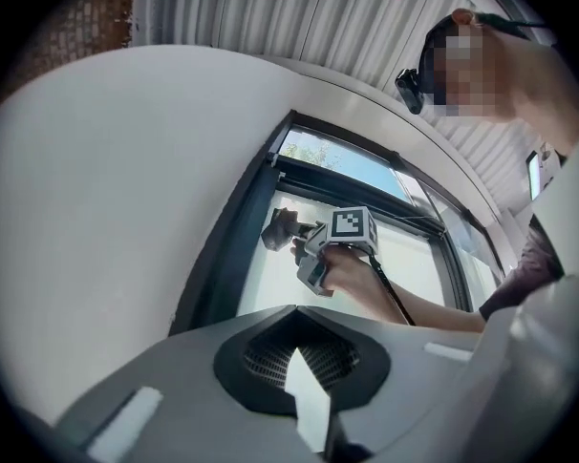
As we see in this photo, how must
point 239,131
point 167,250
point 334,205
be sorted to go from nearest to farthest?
point 167,250 → point 239,131 → point 334,205

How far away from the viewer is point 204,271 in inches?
8.74

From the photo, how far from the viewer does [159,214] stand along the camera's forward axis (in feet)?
0.45

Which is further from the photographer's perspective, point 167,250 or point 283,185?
point 283,185

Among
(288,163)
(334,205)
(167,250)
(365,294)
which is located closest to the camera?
(167,250)

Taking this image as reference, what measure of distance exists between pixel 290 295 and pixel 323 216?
287 millimetres

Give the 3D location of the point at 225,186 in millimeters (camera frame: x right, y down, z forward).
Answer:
(-142, -100, 300)

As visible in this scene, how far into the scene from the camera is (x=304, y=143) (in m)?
0.84

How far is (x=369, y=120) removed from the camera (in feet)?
2.95

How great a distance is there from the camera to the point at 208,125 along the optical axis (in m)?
0.17

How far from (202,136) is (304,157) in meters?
0.67

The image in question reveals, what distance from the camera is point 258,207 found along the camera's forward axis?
0.34 metres

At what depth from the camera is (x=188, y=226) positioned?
0.20m

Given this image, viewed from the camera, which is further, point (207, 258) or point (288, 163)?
point (288, 163)

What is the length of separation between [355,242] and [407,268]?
0.45 meters

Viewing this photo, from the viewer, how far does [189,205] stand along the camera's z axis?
0.19m

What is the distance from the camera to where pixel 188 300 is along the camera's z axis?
19.0 cm

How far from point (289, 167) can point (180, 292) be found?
16.61 inches

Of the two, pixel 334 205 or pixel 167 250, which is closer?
pixel 167 250

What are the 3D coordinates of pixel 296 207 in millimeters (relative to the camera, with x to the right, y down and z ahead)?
(24, -81, 483)

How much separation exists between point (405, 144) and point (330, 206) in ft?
3.92

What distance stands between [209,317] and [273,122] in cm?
74.4

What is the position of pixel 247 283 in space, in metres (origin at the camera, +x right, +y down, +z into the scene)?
(-0.096, 0.119, 0.316)
